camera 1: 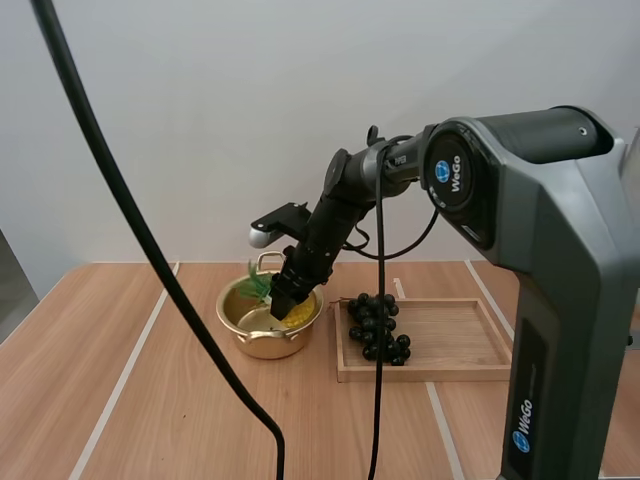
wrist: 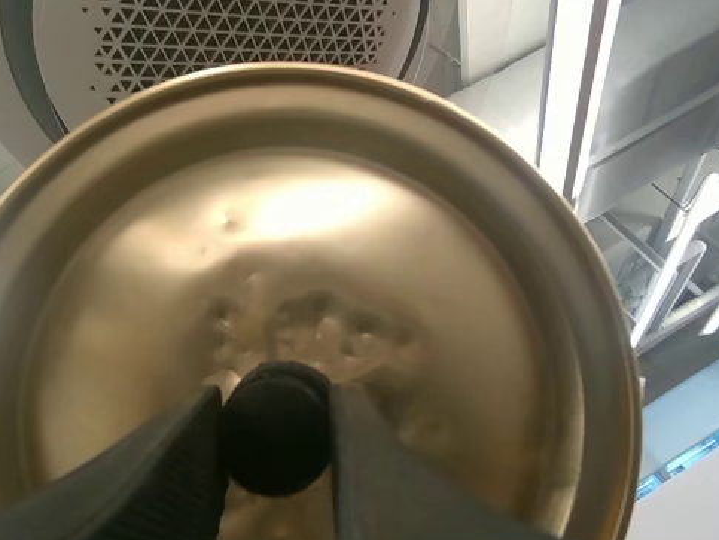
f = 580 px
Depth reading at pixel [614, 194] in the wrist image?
Approx. 3.61 metres.
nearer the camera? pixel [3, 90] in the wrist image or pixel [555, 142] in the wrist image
Pixel [3, 90] in the wrist image.
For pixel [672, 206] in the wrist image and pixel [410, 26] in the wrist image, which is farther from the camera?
Pixel [672, 206] in the wrist image.
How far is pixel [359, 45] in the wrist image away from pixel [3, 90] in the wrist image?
Approx. 0.80 metres.
